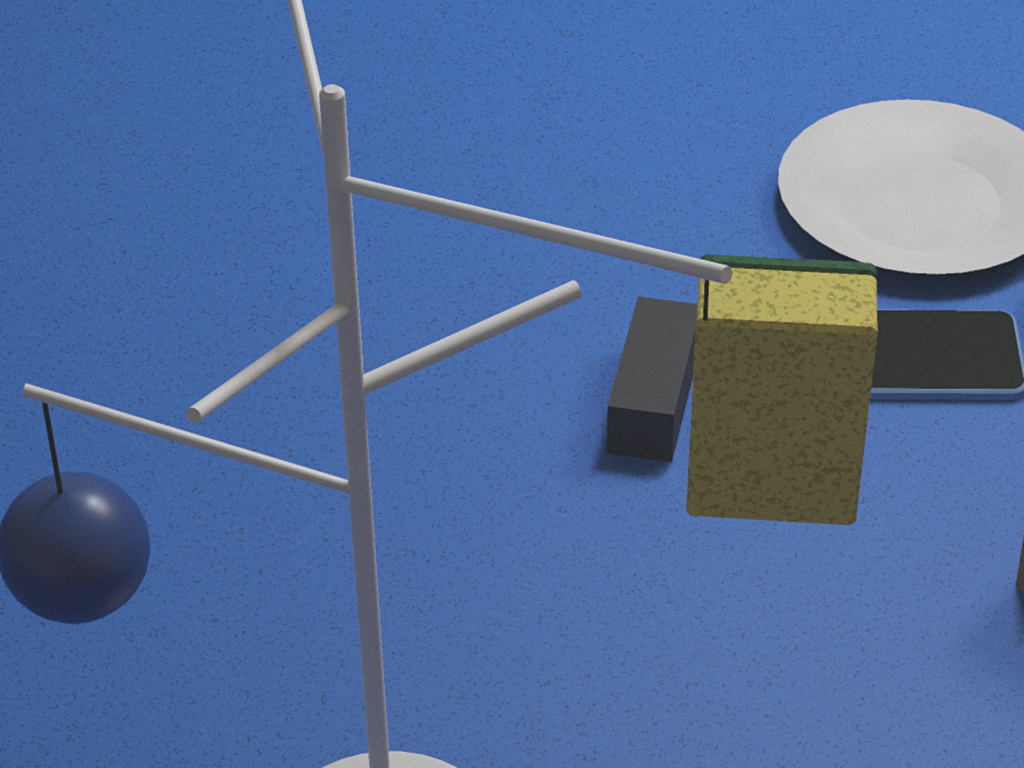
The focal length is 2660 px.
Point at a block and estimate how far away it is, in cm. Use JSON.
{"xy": [652, 380], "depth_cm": 149.2}
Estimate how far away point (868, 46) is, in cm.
179.7
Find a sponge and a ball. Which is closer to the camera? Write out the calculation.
Sponge: at (782, 390), depth ≈ 91.9 cm
Ball: at (73, 548), depth ≈ 113.4 cm
Depths: 91.9 < 113.4
Closer: sponge
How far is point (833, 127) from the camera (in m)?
1.702
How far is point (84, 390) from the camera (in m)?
1.546
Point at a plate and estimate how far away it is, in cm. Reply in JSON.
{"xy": [910, 185], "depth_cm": 167.5}
